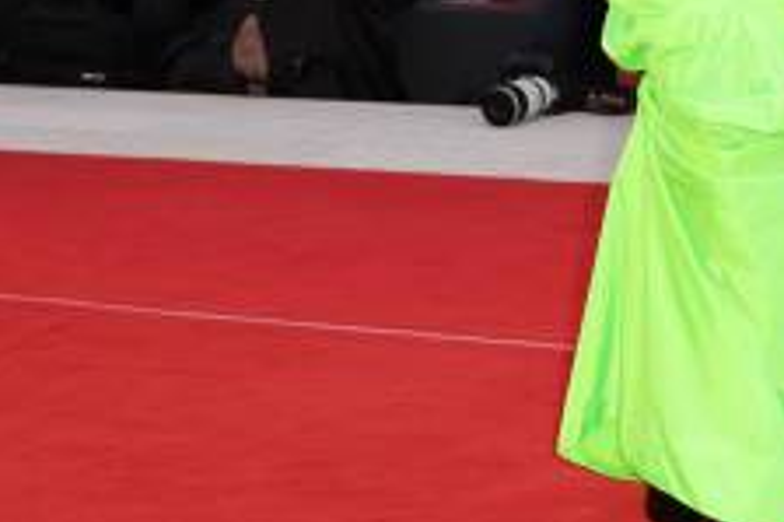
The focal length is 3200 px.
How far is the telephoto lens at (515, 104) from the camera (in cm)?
711.3
